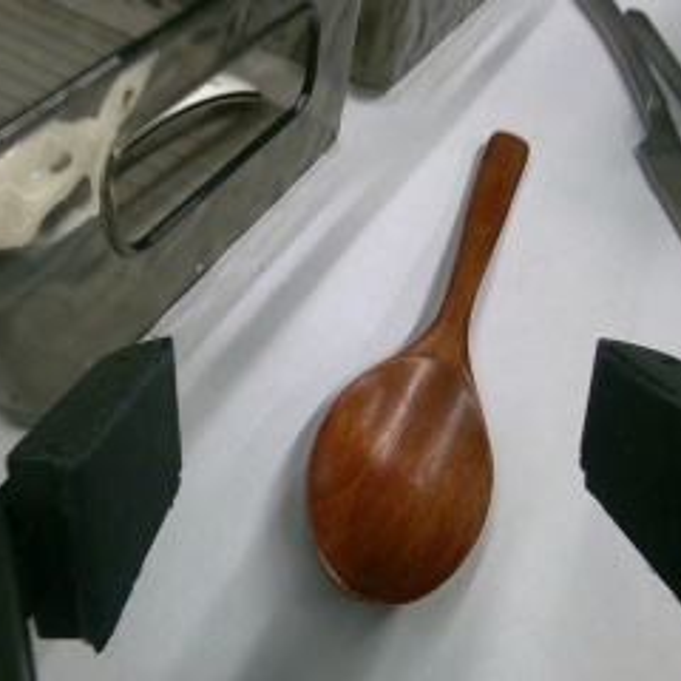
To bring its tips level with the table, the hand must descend 4.6 cm.
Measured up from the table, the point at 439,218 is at 0.0 cm.
